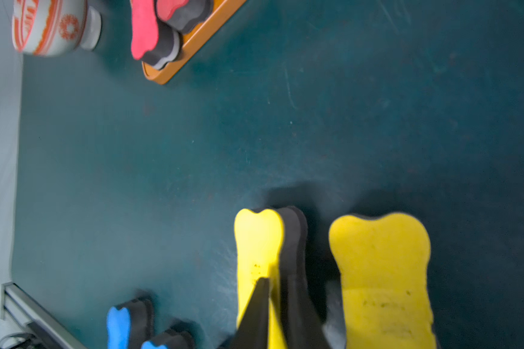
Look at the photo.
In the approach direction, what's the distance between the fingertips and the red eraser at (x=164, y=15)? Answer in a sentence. In the pointing direction, the distance still to close between the jaws and the red eraser at (x=164, y=15) is 12 cm.
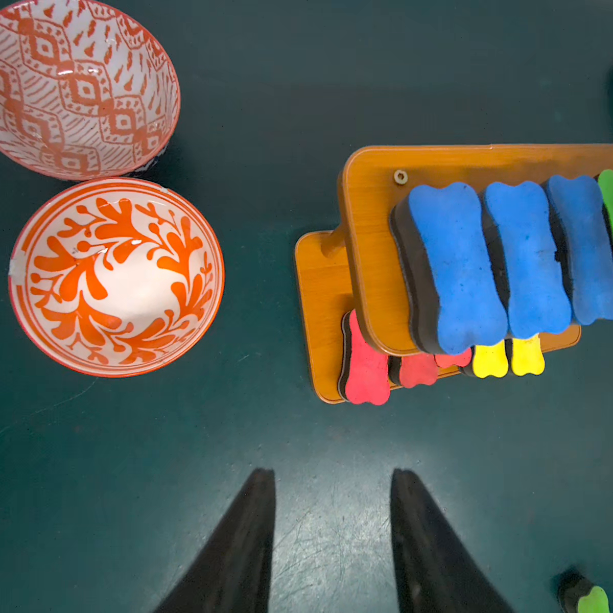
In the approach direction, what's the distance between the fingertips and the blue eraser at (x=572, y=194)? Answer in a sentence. In the pointing direction, the distance still to close between the jaws and the blue eraser at (x=572, y=194) is 11 cm.
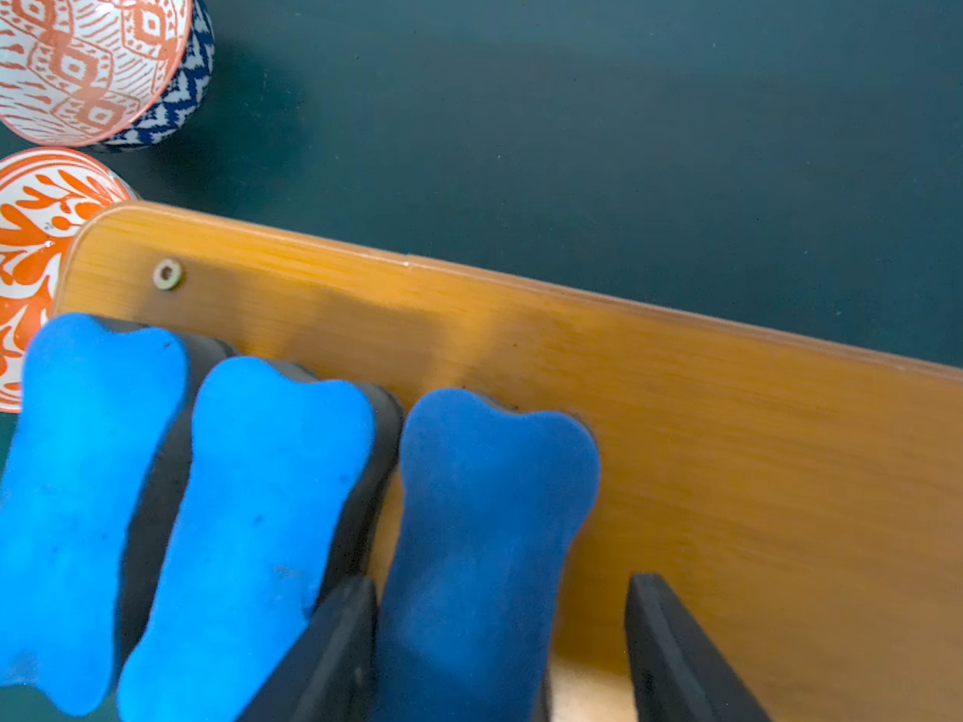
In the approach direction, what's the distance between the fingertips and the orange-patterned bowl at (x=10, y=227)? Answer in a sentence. In the pointing direction, the distance still to close between the jaws and the orange-patterned bowl at (x=10, y=227) is 18 cm.
